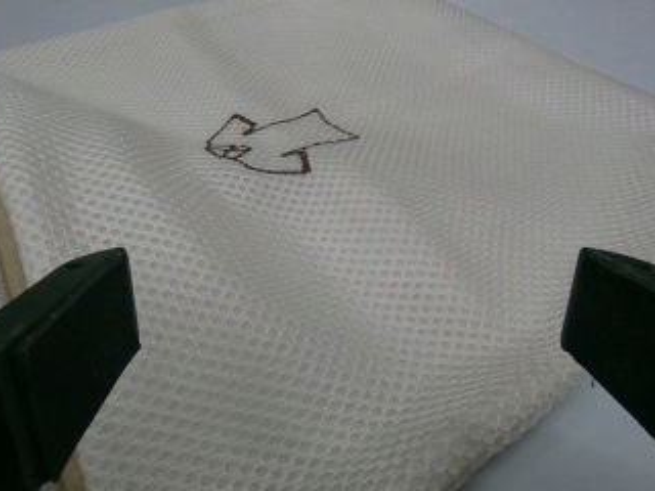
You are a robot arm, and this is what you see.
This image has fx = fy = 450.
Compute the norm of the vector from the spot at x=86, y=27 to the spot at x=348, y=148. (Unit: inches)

Straight line: 7.8 inches.

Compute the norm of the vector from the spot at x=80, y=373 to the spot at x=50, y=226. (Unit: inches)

Straight line: 3.1 inches.

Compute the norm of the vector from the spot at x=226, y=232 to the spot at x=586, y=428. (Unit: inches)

Straight line: 5.1 inches.

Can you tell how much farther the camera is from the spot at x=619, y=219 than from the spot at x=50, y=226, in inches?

2.3 inches, approximately.

